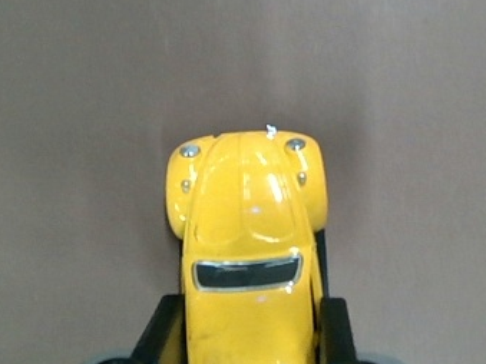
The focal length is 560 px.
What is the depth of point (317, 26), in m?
0.180
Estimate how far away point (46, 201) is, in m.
0.177
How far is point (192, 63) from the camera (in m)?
0.178
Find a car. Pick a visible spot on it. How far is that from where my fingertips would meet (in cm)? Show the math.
Where the fingertips would meet: at (256, 328), depth: about 16.4 cm
Car: at (247, 192), depth: about 14.6 cm
Ahead = object depth - fingertip depth = 14.6 - 16.4 = -1.8 cm
Right of the fingertips: about -0.1 cm
Down from the fingertips: about -4.2 cm
Distance = sqrt(ahead^2 + right^2 + down^2) = sqrt((-1.8)^2 + (-0.1)^2 + (-4.2)^2) = 4.6 cm
